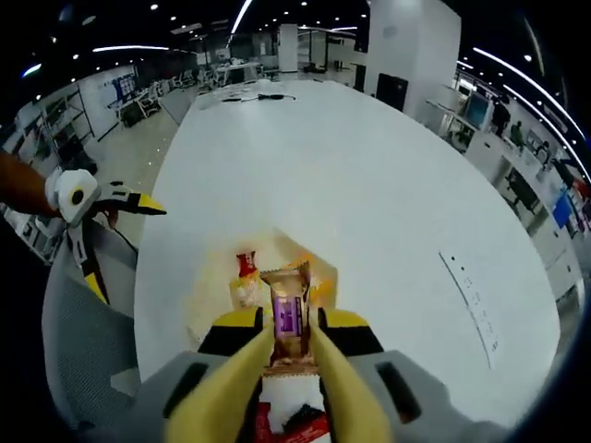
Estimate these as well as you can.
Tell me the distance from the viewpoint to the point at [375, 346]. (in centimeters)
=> roughly 6 centimeters
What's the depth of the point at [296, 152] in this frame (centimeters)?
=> roughly 51 centimeters
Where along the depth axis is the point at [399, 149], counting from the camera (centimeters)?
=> roughly 55 centimeters
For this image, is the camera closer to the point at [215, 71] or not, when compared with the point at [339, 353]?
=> no
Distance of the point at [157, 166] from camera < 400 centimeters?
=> yes
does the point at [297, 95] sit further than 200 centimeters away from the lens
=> no
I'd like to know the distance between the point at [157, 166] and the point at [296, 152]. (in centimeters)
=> roughly 245 centimeters
